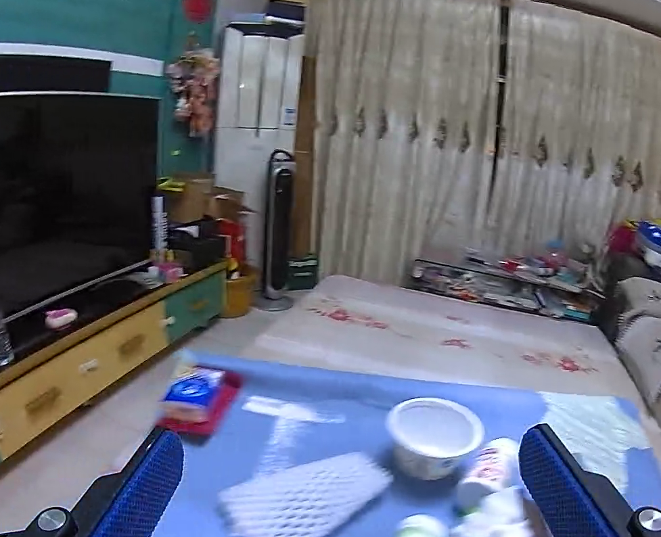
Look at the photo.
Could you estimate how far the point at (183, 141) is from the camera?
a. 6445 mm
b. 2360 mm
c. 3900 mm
b
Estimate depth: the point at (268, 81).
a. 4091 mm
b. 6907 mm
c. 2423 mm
c
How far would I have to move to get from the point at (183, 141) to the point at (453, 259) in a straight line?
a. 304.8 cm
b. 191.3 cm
b
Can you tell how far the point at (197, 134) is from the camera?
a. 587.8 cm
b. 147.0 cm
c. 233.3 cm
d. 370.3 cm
c
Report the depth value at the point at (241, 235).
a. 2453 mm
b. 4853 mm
a
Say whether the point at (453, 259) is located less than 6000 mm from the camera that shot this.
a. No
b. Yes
b
